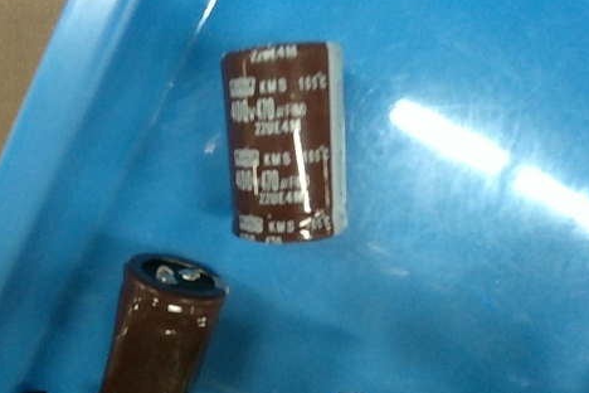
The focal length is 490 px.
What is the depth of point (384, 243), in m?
0.146
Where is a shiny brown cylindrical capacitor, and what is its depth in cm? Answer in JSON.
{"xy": [155, 369], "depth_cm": 12.8}
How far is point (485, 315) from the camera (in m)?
0.150
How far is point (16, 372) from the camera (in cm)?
15.8
